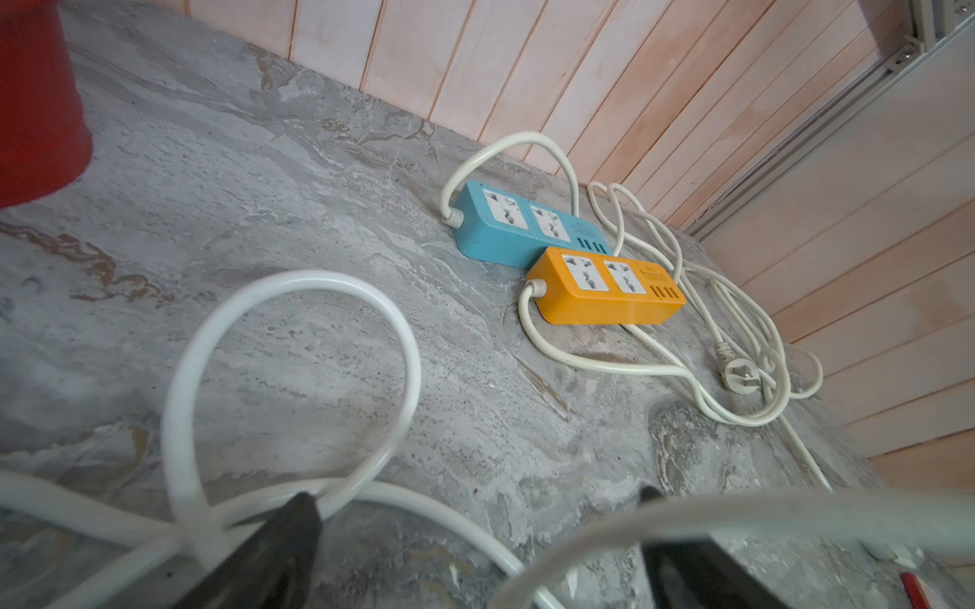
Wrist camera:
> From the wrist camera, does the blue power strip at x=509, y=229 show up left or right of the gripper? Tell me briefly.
Right!
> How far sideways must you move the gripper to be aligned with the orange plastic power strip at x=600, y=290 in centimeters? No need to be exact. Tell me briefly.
Looks like 9 centimeters to the right.
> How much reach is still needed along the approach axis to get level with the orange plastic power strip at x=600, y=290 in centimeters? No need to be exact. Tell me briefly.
Close to 18 centimeters.
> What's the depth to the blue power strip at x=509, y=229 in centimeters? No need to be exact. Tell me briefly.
Roughly 25 centimeters.
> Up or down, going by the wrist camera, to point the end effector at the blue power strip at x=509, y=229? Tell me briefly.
Camera frame says up.
